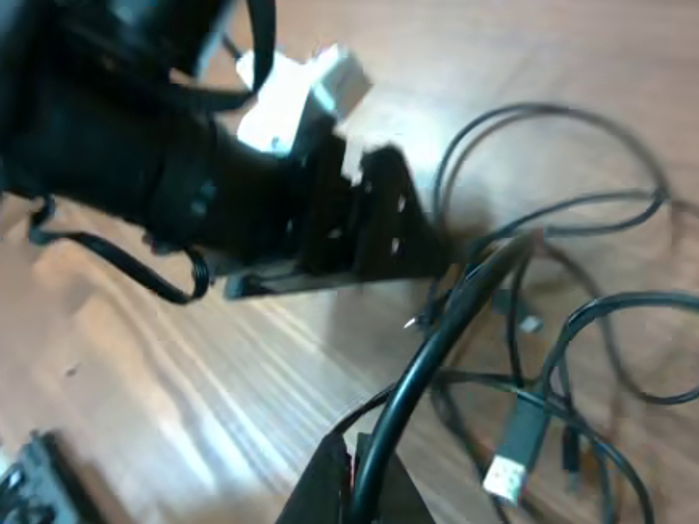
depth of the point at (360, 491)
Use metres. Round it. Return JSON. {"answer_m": 0.07}
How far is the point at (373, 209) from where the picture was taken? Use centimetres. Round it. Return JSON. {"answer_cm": 22}
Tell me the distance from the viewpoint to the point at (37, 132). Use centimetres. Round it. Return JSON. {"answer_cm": 18}
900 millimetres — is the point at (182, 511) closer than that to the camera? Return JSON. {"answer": true}
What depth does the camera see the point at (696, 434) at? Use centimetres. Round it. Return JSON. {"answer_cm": 23}
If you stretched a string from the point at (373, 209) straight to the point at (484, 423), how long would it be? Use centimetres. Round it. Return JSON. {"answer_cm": 14}
